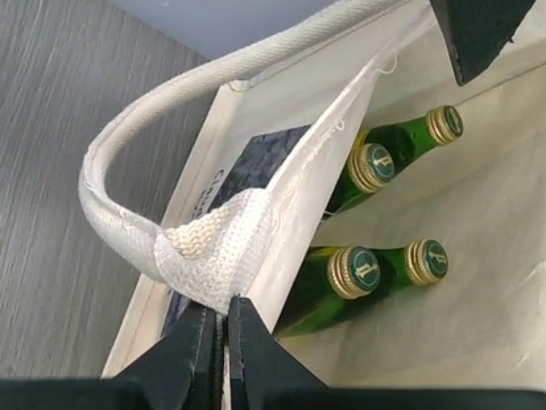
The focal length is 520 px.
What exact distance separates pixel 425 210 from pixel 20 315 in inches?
12.15

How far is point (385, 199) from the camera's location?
1.505 feet

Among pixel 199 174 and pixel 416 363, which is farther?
pixel 199 174

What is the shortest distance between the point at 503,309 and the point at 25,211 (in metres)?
0.317

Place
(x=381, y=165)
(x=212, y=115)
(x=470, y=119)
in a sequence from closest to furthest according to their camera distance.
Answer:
(x=381, y=165) < (x=470, y=119) < (x=212, y=115)

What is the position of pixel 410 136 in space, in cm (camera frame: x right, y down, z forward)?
(10.3, -5.1, 40.5)

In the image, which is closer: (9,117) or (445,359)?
(445,359)

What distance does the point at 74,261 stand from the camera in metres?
0.363

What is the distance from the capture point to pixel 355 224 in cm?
47.5

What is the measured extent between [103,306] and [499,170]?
0.979 feet

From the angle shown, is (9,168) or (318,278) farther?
(9,168)

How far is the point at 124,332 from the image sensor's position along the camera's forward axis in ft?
1.196

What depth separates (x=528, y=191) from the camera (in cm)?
34.7

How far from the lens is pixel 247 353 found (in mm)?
97

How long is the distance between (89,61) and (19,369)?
24.8cm

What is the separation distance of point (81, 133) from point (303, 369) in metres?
0.354

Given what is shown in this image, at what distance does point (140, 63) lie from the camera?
17.86 inches

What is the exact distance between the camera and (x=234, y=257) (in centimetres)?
13.8

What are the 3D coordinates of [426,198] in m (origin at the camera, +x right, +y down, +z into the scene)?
(0.122, -0.005, 0.423)

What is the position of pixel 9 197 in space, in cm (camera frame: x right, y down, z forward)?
(-18.3, -0.6, 34.7)

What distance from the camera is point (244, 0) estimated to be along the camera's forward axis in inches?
18.34

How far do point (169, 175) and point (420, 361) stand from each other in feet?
0.810

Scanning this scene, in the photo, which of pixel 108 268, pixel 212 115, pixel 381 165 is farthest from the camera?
pixel 212 115
